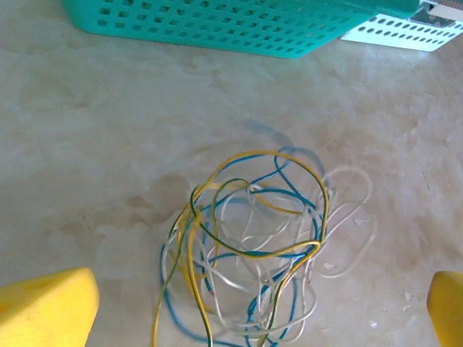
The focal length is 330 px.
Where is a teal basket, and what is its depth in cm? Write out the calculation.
Pixel: (280, 8)
Edge pixels: (67, 9), (416, 9)
Apparent size = 416 - 67 = 349 px
Actual size: about 23.1 cm
Distance from the camera = focal length * actual size / apparent size = 330 * 23.1 / 349 = 21.8 cm
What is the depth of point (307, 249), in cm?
23.7
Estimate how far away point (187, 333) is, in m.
0.18
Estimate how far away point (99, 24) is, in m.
0.21
